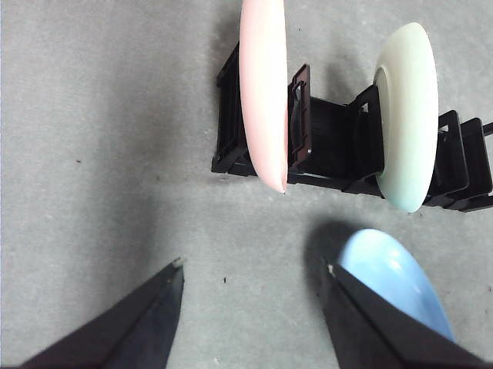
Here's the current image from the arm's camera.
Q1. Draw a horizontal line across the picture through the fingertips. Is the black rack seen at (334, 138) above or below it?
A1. above

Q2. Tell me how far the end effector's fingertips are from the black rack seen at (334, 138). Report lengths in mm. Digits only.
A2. 360

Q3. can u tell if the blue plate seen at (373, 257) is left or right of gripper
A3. right

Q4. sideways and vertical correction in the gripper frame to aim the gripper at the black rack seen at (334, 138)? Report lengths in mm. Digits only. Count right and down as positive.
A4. 106, 32

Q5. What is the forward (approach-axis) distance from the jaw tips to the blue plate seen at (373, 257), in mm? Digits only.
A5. 243

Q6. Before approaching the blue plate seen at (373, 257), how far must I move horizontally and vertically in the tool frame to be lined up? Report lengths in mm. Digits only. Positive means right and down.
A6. 138, 148

